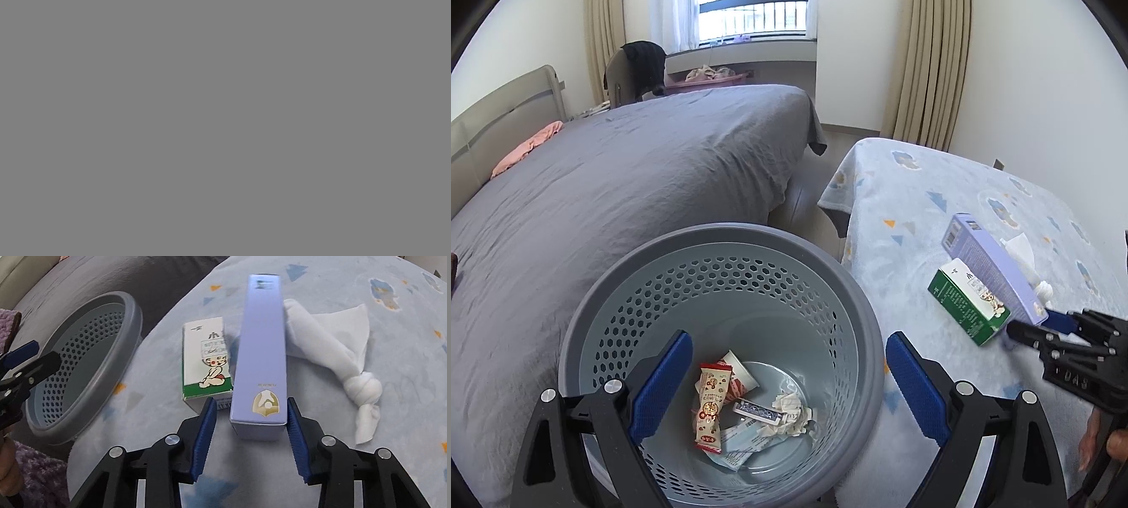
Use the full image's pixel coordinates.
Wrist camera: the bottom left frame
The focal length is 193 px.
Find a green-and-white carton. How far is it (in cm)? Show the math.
Location: (205, 362)
Edge pixels: (182, 368), (228, 362)
Apparent size = √((228 - 182)² + (368 - 362)²) = 46 px
Real size ≈ 3.6 cm
Depth = focal length × real size / apparent size = 193 × 3.6 / 46 = 15.1 cm
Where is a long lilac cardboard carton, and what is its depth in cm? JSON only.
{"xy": [263, 346], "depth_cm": 12.9}
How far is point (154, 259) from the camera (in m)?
0.403
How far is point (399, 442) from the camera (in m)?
0.118
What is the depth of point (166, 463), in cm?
6.0
